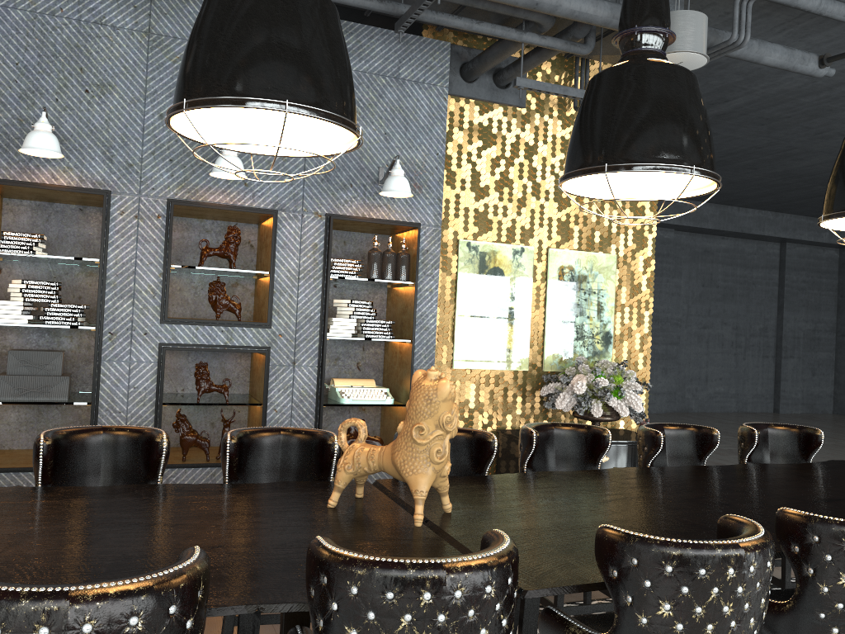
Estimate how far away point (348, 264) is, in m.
5.590
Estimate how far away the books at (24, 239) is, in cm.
480.4
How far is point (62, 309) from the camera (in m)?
4.876
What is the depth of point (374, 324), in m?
5.685
